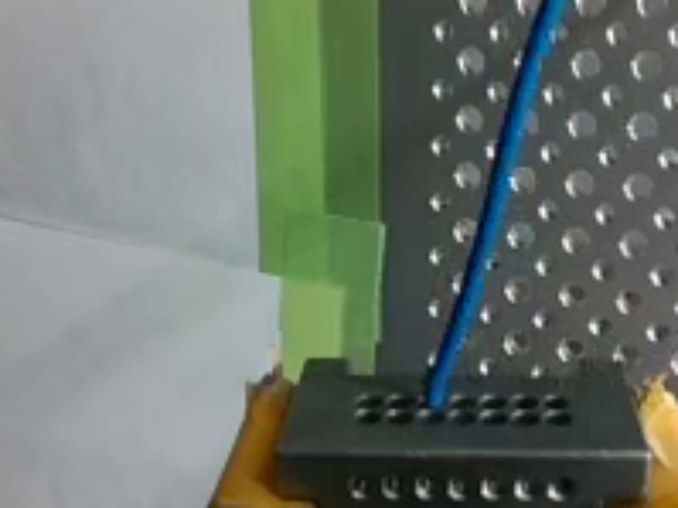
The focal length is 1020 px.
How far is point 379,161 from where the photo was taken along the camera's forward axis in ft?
1.223

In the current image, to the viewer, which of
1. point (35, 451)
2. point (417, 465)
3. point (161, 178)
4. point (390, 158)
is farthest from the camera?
point (35, 451)

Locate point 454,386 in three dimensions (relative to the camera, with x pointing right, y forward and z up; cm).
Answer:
(1.4, 11.9, -1.6)

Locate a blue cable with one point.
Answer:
(522, 110)

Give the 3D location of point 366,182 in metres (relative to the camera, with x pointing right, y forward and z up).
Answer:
(0.010, 0.377, 0.026)

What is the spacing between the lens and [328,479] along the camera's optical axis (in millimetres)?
109

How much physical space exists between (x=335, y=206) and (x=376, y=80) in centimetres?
4.9

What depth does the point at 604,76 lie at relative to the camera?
0.334 m

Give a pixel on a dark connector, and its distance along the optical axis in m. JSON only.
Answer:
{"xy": [465, 431], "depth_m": 0.110}

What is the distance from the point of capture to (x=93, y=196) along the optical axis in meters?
0.429

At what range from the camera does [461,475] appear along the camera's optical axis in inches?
4.20

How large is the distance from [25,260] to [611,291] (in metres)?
0.249

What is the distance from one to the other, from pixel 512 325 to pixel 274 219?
0.100m

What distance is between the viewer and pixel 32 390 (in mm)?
469

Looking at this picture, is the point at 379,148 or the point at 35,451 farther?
the point at 35,451

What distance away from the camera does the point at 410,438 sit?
0.357 ft

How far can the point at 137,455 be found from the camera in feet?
1.480

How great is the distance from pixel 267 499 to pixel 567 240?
258 millimetres

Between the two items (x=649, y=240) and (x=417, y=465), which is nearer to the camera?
(x=417, y=465)
